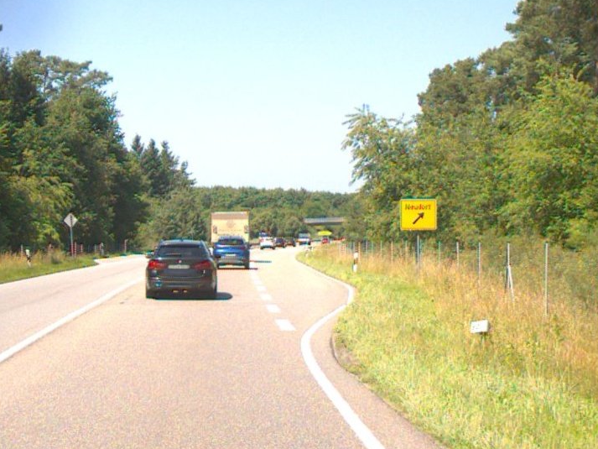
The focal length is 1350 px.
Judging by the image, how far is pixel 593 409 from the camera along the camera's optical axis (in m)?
12.1

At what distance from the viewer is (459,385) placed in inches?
526

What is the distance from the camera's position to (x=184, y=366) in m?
16.4

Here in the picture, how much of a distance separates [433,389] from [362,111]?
61802mm

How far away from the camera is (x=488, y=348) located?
16.6 metres

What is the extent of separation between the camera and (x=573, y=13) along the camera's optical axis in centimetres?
7816

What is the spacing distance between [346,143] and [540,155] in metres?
9.95

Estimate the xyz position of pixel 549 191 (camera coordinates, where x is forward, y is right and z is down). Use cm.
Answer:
(7167, 1309, -162)

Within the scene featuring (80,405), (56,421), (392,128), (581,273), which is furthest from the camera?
(392,128)

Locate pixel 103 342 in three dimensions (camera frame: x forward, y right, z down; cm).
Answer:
(1961, -286, 165)

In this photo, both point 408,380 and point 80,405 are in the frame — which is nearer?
point 80,405

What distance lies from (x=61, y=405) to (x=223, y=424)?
6.05ft

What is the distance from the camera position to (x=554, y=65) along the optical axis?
77.6 meters

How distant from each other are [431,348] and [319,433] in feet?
25.7

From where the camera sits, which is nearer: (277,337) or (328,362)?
(328,362)

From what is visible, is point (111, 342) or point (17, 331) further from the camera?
point (17, 331)

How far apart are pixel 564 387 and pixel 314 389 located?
99.7 inches

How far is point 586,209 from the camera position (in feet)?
199

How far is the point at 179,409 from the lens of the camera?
12.3 meters

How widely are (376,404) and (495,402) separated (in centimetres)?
117

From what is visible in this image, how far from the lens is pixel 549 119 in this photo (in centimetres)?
7162

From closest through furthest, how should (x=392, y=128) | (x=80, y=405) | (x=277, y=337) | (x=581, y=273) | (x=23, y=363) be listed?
(x=80, y=405)
(x=23, y=363)
(x=277, y=337)
(x=581, y=273)
(x=392, y=128)

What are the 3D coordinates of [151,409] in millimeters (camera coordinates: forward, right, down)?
(12175, -1338, 1597)
